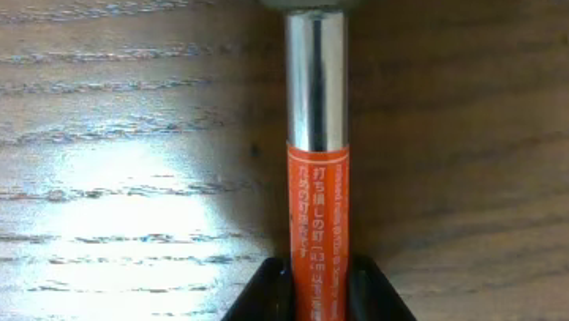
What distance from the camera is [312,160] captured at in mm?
79

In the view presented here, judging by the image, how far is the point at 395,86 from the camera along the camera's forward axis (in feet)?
0.284

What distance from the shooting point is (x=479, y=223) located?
0.316 ft

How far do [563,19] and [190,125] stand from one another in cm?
6.6

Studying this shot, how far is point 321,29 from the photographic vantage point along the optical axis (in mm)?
72

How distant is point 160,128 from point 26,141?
0.081ft

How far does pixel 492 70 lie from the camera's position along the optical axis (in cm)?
8.5

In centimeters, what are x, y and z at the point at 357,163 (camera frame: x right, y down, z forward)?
(1.3, 0.0, 9.2)

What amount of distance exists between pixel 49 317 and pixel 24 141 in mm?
38

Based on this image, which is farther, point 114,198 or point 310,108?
point 114,198

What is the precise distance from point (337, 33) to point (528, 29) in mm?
34

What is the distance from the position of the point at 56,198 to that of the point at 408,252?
6.7 centimetres

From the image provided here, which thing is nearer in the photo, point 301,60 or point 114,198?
point 301,60

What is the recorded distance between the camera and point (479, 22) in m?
0.081

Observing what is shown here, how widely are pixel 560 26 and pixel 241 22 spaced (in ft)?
0.174

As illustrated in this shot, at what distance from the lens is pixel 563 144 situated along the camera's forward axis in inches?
3.52

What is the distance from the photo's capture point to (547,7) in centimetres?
8.0

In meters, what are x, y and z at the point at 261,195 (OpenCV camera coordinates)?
(-0.004, 0.006, 0.096)

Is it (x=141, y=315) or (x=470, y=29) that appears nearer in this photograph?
(x=470, y=29)

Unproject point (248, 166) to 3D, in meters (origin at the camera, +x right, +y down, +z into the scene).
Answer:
(-0.006, 0.001, 0.094)

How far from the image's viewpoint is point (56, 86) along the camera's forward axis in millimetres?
90
